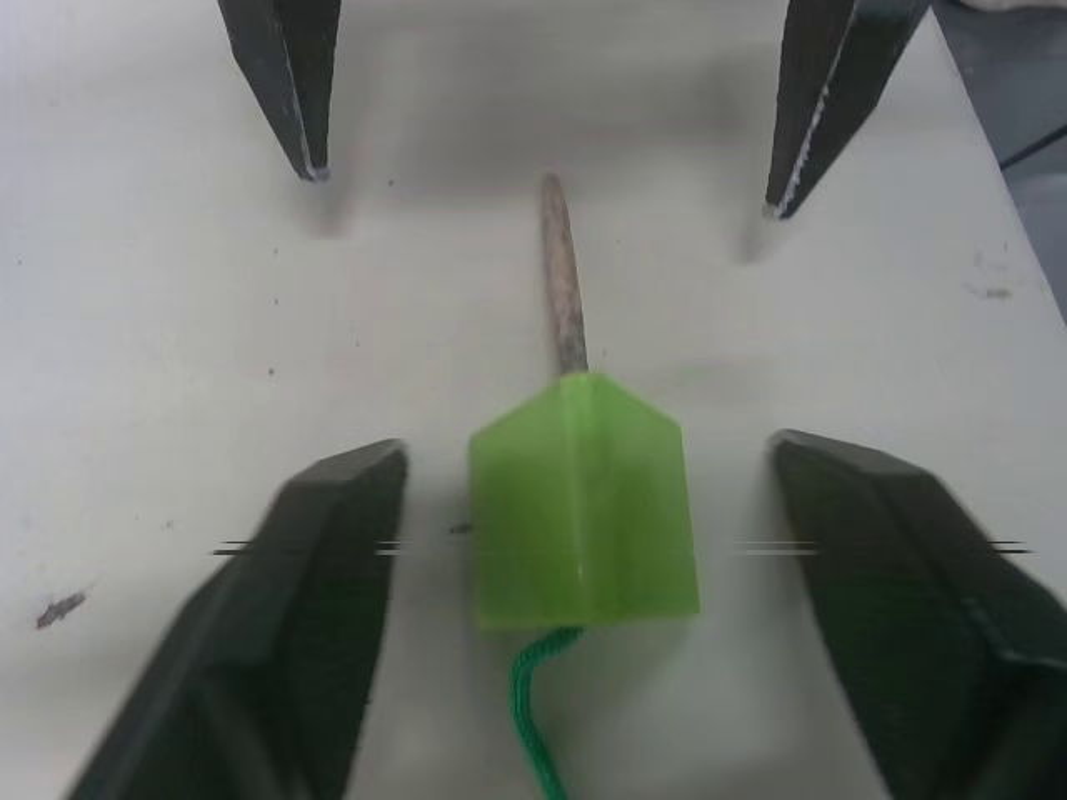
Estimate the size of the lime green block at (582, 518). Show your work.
True span ≈ 2.9 cm
Edges: (574, 375), (589, 623)
Span in pixels = √((589 - 574)² + (623 - 375)²) = 248 px
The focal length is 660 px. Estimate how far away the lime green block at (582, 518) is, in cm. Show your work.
Distance = focal length · true span / span in pixels = 660 · 2.9 / 248 = 7.7 cm
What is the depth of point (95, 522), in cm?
9.9
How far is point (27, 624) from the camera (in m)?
0.09
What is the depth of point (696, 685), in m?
0.09
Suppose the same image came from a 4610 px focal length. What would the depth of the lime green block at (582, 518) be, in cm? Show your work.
Distance = focal length · true span / span in pixels = 4610 · 2.9 / 248 = 53.9 cm
